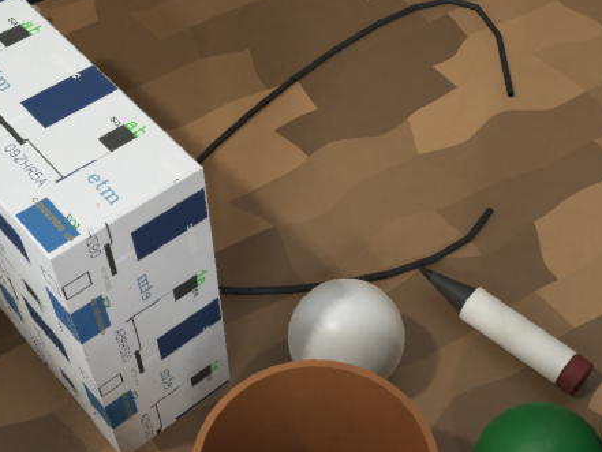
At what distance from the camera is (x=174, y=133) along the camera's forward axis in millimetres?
541

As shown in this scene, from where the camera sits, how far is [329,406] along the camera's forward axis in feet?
1.225

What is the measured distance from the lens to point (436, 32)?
1.951ft

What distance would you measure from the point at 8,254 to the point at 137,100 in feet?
0.708

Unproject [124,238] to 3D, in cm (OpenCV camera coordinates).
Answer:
(-5.9, 0.4, 32.0)

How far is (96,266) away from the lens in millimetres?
319

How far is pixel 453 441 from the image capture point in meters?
0.423

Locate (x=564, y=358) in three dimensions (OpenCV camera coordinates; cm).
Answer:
(12.1, 6.1, 42.9)

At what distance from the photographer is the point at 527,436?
1.200ft

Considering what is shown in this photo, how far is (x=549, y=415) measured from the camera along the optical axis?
37.2 centimetres

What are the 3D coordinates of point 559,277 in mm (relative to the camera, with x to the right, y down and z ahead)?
(132, 27, 479)

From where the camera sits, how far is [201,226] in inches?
13.63

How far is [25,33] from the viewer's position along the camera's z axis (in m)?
0.365
